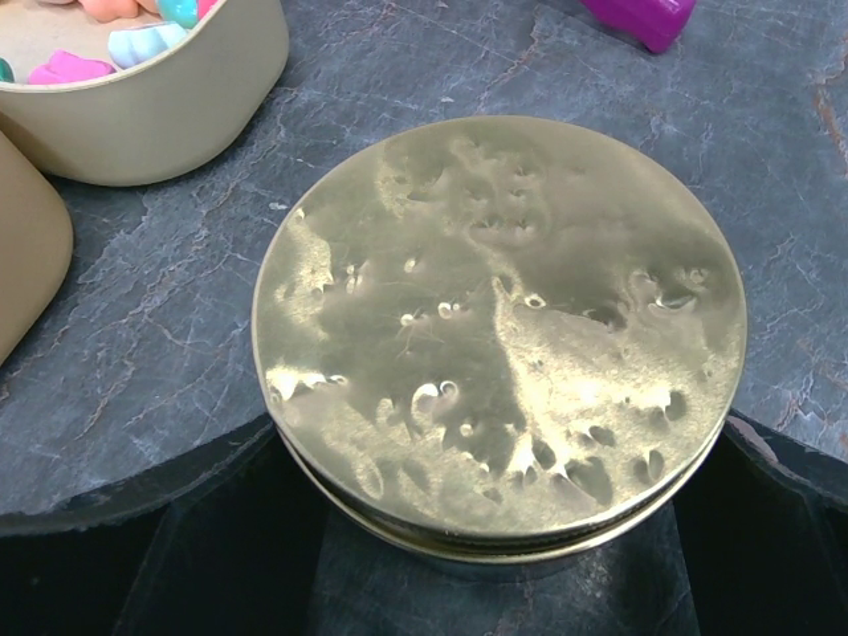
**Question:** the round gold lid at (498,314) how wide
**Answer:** 7.8 cm

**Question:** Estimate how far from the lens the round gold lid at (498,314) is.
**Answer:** 9.1 cm

